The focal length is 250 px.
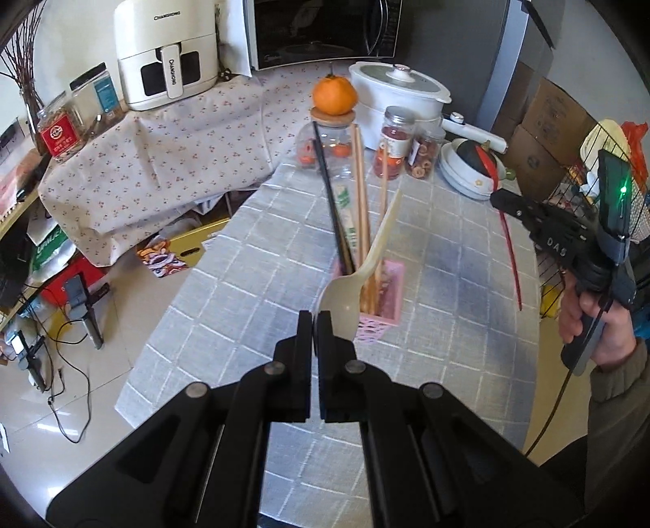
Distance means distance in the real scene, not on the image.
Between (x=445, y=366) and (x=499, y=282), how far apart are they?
201 millimetres

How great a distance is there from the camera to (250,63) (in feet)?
1.349

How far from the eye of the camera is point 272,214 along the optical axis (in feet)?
1.394

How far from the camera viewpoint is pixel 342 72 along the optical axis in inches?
22.43

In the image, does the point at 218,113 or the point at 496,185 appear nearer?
the point at 496,185

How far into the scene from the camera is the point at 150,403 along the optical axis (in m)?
0.244

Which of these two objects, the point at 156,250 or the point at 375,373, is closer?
the point at 375,373

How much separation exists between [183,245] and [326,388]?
0.600 metres

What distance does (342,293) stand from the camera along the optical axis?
0.138 metres

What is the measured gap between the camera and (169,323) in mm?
312

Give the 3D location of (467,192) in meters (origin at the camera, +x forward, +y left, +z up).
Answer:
(0.459, -0.336, 0.139)

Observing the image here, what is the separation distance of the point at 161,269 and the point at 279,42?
636mm

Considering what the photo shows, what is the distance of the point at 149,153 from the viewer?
437 millimetres

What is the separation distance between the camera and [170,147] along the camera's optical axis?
1.532ft

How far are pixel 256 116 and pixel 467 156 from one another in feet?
1.655

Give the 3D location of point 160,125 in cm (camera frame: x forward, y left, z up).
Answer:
(40.9, 32.9, 28.1)

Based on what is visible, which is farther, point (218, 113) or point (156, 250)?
point (156, 250)

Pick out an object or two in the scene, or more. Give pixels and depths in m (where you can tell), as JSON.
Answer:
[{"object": "cream spoon", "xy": [344, 298], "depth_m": 0.138}, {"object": "wire rack", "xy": [588, 171]}, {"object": "pink basket", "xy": [383, 308]}]
